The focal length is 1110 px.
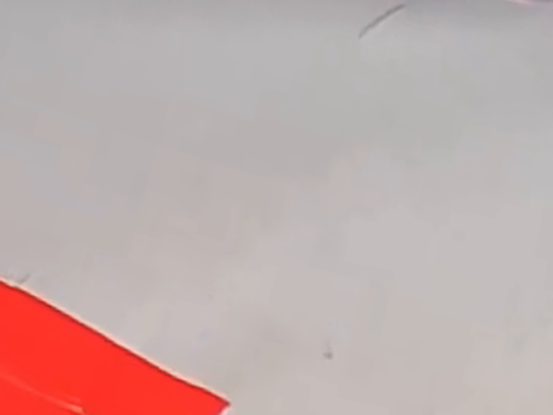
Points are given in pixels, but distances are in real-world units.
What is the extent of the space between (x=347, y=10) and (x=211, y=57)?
4.34 inches

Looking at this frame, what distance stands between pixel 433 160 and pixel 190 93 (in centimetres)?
18.0

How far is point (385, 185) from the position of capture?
61.6cm

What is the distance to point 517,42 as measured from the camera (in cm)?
73.4

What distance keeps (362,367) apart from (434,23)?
0.344 m

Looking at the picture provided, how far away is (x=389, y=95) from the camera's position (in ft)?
2.283

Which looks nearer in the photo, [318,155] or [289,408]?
[289,408]

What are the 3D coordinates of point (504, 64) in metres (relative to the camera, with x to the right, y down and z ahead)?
(0.148, -0.093, 0.709)

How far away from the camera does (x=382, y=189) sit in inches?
24.20

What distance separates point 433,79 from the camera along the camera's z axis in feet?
2.315

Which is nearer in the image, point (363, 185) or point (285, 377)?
point (285, 377)

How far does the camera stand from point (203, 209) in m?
0.618

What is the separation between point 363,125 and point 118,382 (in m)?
0.233

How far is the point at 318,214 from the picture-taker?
59.8cm

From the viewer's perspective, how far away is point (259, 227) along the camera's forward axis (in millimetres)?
598

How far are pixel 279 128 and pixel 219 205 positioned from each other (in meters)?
0.081

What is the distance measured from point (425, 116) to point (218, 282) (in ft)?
0.597

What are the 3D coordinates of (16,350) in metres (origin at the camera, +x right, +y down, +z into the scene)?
(-0.117, 0.064, 0.535)

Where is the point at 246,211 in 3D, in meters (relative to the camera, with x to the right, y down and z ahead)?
(-0.016, 0.002, 0.612)

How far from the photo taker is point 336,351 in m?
0.508

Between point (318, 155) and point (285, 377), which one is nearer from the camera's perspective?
point (285, 377)
